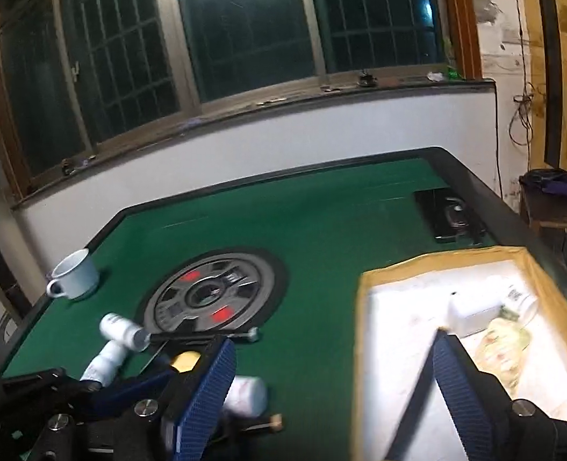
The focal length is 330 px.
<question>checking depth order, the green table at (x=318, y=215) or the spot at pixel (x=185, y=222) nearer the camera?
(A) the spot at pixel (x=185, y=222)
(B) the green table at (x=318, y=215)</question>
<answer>B</answer>
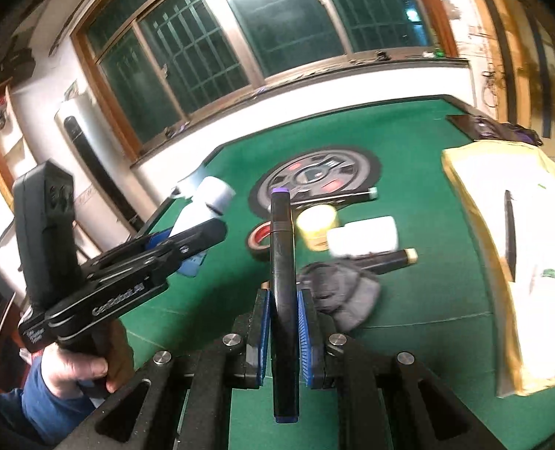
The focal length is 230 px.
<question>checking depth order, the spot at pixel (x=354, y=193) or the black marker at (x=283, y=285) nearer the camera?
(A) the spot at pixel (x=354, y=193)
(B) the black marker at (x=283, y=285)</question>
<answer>B</answer>
